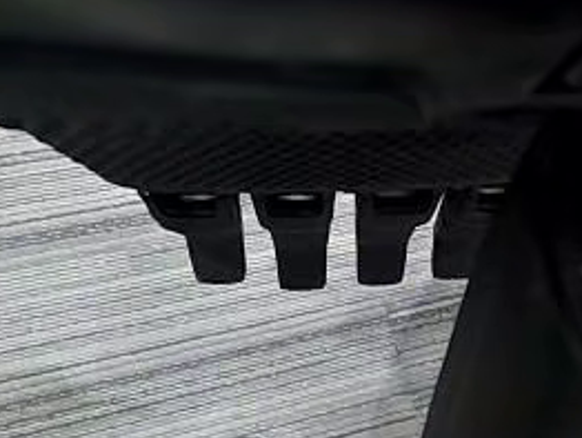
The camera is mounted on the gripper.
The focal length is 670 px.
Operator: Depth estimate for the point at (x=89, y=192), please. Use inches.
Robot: The depth is 24.4 inches.
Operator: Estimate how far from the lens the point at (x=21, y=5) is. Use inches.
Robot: 2.1 inches.
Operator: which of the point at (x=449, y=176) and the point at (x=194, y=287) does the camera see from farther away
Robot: The point at (x=194, y=287) sits farther back.
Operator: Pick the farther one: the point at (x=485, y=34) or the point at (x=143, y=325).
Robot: Farther: the point at (x=143, y=325)
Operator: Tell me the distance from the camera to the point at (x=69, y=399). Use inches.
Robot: That's 22.0 inches.
